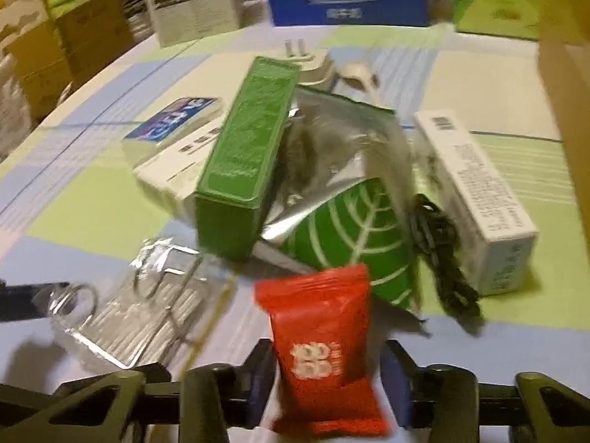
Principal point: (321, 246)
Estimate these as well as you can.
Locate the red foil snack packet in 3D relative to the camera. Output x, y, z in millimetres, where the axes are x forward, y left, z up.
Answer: 136, 2, -21
